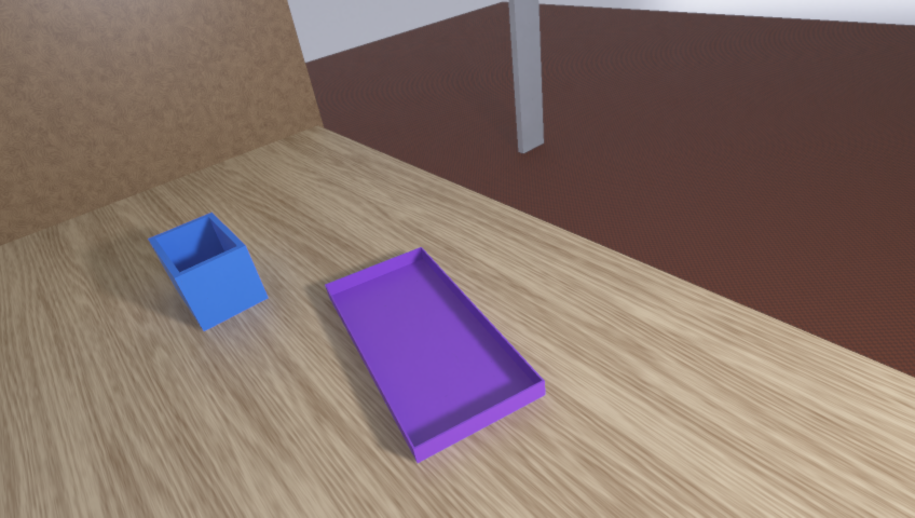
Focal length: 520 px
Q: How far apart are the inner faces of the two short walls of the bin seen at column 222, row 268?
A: 10 centimeters.
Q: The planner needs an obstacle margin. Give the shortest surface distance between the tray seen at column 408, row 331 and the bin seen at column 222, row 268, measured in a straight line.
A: 8 centimeters.
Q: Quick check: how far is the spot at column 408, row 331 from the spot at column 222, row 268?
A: 22 centimeters.
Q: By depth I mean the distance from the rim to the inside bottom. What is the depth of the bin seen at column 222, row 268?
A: 7 centimeters.
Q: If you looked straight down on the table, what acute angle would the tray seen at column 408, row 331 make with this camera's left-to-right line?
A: 62 degrees.
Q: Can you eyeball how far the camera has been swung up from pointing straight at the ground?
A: 55 degrees.
